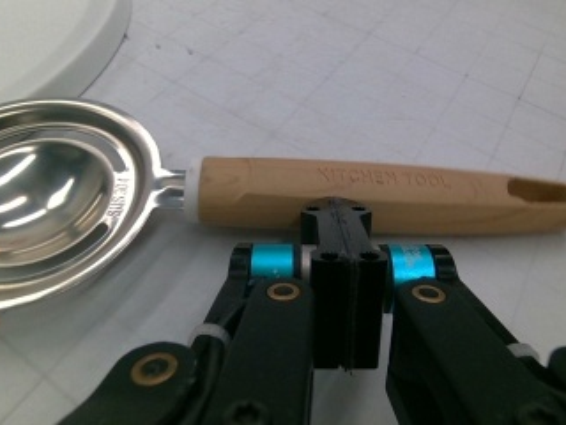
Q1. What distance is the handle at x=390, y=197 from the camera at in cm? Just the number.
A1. 10.8

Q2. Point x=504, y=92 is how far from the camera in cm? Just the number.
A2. 16.1

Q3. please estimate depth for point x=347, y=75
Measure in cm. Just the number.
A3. 16.2

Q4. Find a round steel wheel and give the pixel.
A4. Not visible.

